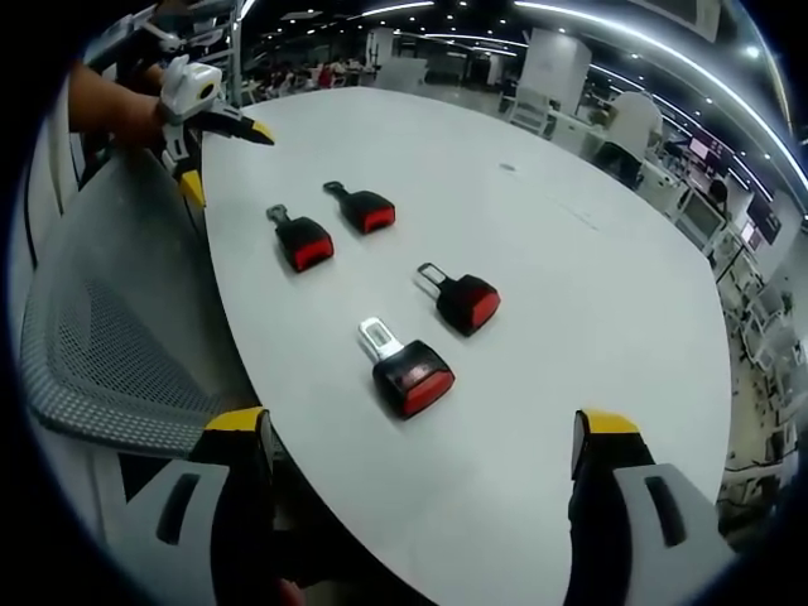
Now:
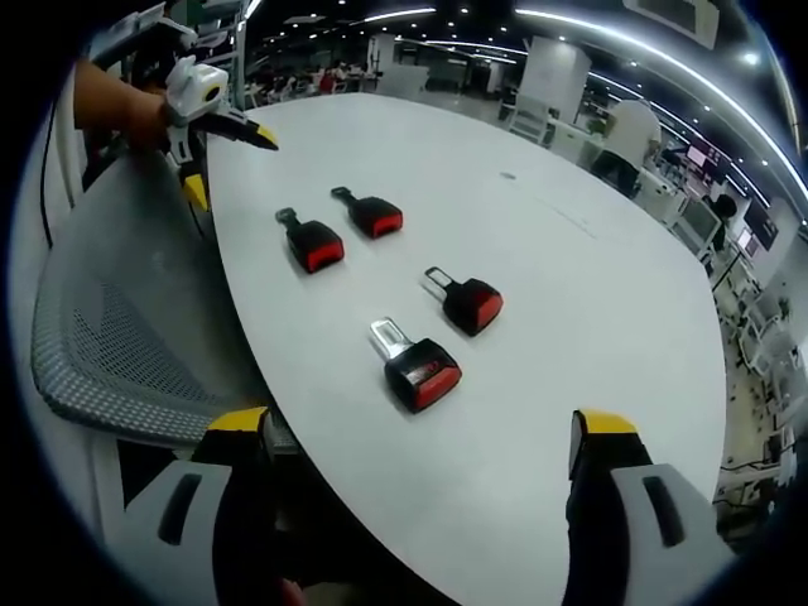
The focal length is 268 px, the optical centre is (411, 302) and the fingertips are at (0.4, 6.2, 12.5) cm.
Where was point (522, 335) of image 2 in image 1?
[520, 333]
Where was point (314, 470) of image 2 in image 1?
[302, 477]
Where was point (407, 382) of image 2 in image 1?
[395, 388]
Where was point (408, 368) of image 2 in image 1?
[397, 372]
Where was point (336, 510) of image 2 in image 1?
[324, 518]
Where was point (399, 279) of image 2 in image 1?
[391, 276]
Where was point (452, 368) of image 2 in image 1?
[444, 372]
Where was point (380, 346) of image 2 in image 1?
[369, 348]
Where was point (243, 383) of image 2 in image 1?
[234, 389]
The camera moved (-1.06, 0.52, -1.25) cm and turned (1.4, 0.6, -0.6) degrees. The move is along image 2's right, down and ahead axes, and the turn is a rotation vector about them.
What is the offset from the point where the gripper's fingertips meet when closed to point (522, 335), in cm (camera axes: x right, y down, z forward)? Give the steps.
In image 1: (520, 333)
Lens distortion: small
Without the rotation = (520, 333) rotated by (-1.4, -0.6, 0.6) degrees = (517, 341)
Disparity in y = 341 - 335 = 6 px, too small to triangulate
Depth by eye ≈ 27.7 cm
Right of the camera ≈ 12.2 cm
Down from the camera ≈ 3.7 cm
Offset = (right, down, depth) - fingertips = (12.2, 3.7, 27.7) - (0.4, 6.2, 12.5) = (11.8, -2.5, 15.2) cm
Is that point where the fingertips would close? no
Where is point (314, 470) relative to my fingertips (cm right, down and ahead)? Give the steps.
In image 1: (302, 477)
Lens distortion: too large to triangulate
Depth by eye ≈ 16.3 cm
Right of the camera ≈ -7.3 cm
Down from the camera ≈ 12.7 cm
Offset = (right, down, depth) - fingertips = (-7.3, 12.7, 16.3) - (0.4, 6.2, 12.5) = (-7.7, 6.5, 3.8) cm
Is that point where the fingertips would close? no
